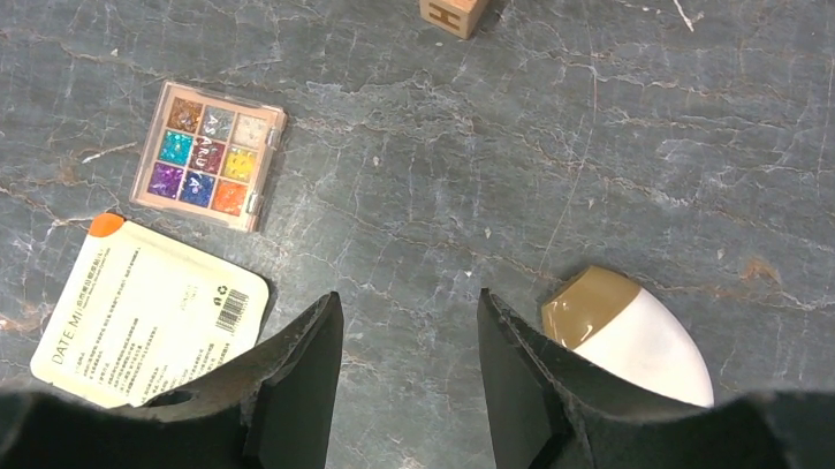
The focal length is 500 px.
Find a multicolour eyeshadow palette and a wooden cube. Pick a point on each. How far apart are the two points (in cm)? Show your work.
Multicolour eyeshadow palette: at (214, 131), depth ≈ 27.7 cm
Wooden cube: at (442, 1), depth ≈ 24.9 cm
Offset across the image ≈ 13.9 cm
Depth offset = 27.7 - 24.9 = 2.8 cm
Distance = √(offset across the image² + depth offset²) = √(13.9² + 2.8²) = 14.2 cm
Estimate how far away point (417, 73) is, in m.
0.277
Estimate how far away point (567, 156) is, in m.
0.270
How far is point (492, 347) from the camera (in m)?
0.120
